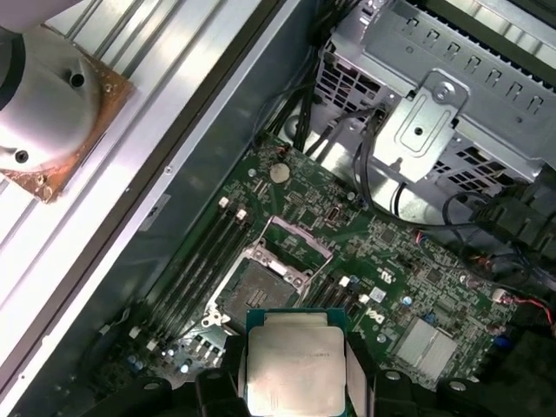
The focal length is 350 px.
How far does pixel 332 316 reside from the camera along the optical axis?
16.4 cm

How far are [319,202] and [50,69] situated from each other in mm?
288

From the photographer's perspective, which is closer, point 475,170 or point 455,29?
point 455,29

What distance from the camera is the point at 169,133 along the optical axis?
19.3cm

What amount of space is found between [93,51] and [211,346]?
342 mm

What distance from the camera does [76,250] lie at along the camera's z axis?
1.190 ft

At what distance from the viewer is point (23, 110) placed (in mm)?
289

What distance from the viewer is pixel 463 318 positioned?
329mm

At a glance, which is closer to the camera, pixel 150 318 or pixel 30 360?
pixel 30 360

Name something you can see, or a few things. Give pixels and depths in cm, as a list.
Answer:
- green circuit board (409, 277): 33.5 cm

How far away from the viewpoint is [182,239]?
13.15 inches

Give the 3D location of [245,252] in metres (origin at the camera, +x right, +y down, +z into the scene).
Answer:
(-0.030, 0.039, 0.335)

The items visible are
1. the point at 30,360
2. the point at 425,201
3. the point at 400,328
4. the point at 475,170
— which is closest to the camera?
the point at 30,360

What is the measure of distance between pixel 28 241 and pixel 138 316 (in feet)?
0.500

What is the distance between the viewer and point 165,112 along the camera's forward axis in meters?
0.373

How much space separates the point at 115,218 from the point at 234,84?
0.100 meters

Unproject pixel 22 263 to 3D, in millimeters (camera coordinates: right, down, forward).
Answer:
(-270, 55, 362)

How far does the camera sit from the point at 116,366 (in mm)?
330
